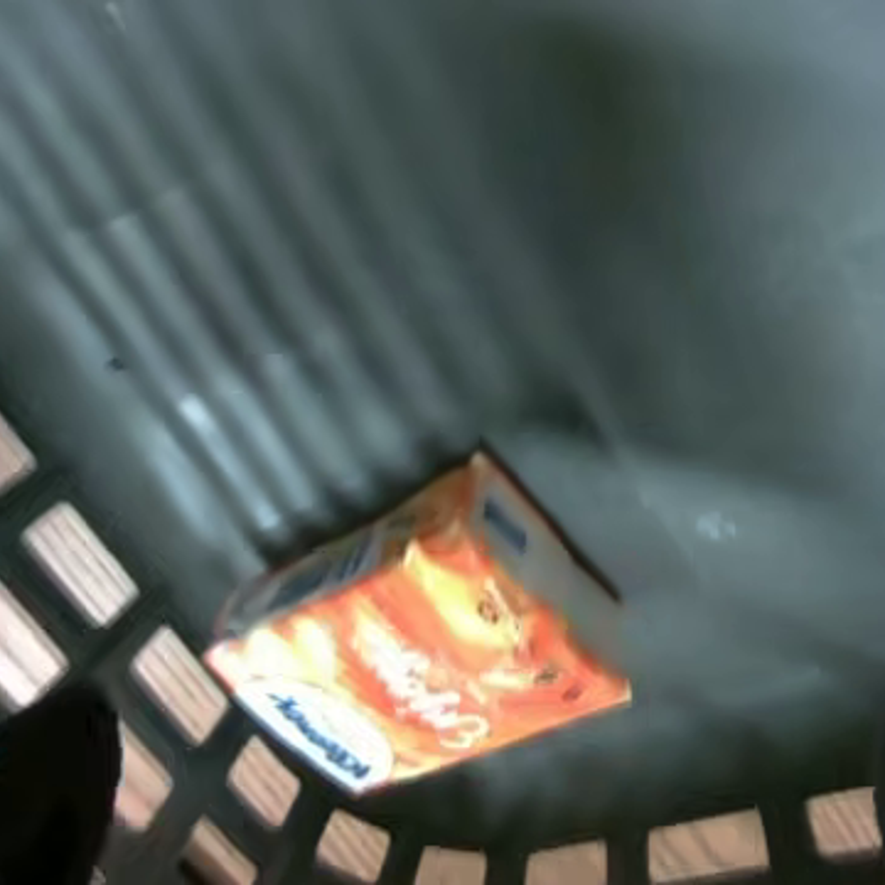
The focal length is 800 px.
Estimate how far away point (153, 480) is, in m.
0.186
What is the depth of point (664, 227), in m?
0.144
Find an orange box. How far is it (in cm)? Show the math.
Pixel: (411, 660)
Edges: (278, 736), (579, 563)
Size in pixels = √((579 − 278)² + (736 − 563)²) = 347 px
Real size ≈ 7.4 cm
Distance = focal length × real size ÷ size in pixels = 800 × 7.4 ÷ 347 = 17.1 cm
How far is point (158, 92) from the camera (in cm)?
15.0
